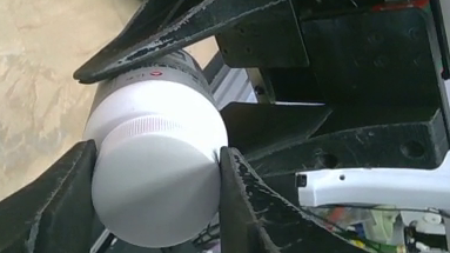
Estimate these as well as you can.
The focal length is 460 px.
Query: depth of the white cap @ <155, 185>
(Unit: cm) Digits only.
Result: 12.7
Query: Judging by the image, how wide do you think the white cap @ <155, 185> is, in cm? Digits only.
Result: 2.9
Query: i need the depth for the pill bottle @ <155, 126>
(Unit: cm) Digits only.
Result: 12.9
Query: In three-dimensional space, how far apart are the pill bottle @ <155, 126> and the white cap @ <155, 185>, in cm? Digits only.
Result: 1.6
